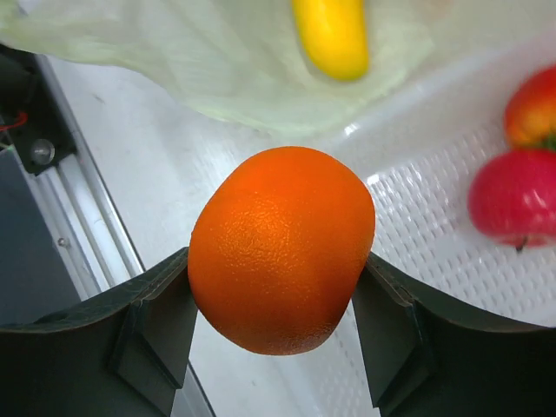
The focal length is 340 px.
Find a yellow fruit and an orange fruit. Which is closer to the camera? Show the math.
Yellow fruit: at (330, 36), depth ≈ 29.9 cm
Orange fruit: at (282, 248), depth ≈ 9.9 cm
Depths: 9.9 < 29.9
Closer: orange fruit
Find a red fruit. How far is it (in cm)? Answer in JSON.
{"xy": [517, 195], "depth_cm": 23.9}
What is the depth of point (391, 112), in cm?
33.1
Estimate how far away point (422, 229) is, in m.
0.328
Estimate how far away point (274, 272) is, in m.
0.098
